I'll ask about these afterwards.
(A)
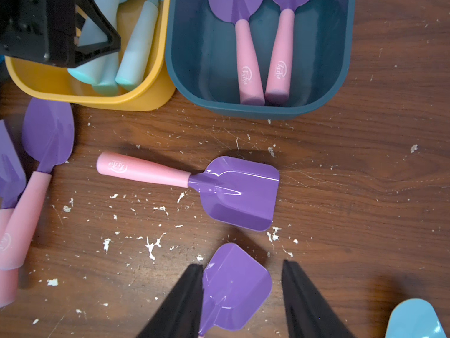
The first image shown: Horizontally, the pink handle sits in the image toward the left.
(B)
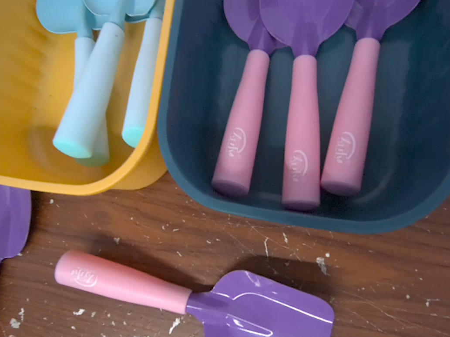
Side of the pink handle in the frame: left.
